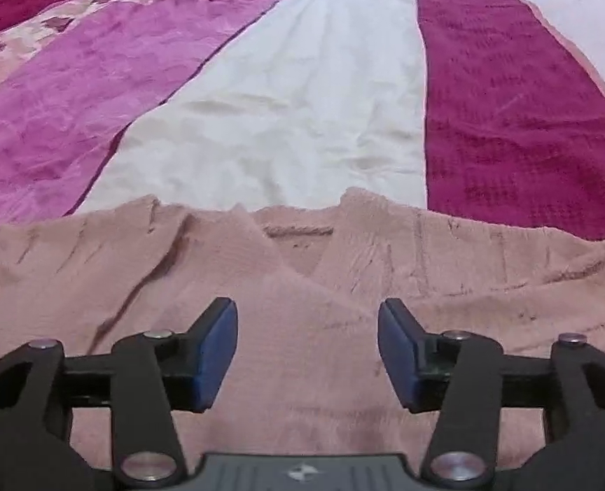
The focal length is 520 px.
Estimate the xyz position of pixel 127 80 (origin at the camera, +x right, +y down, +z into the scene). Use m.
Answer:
(-0.232, -0.213, 0.637)

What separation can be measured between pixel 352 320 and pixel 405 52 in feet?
1.42

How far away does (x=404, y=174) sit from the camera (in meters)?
0.37

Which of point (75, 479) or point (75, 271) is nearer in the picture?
point (75, 479)

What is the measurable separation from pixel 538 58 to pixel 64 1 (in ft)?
3.73

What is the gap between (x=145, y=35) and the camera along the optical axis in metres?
0.84

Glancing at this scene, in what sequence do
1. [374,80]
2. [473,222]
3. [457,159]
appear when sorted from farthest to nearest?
[374,80] → [457,159] → [473,222]

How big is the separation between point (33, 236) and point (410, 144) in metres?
0.30

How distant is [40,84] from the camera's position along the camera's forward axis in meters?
0.63

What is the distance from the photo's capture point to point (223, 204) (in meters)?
0.37

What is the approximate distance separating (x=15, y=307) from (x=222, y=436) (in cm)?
16.4

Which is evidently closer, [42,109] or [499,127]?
[499,127]

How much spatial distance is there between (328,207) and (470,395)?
0.28m

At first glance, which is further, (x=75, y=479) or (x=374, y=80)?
(x=374, y=80)

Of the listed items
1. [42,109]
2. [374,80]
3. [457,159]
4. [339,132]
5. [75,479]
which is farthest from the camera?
[42,109]

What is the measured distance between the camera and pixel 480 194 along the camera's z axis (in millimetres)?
340

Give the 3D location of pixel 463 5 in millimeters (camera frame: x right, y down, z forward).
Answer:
(258, -376, 741)

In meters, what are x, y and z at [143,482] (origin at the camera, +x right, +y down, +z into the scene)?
(-0.019, 0.029, 0.056)

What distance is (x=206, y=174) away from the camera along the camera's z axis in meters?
0.41

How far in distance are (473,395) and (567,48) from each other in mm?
589

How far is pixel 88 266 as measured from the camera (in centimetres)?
31.9

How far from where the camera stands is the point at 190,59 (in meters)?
0.66

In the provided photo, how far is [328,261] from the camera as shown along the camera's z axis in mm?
298
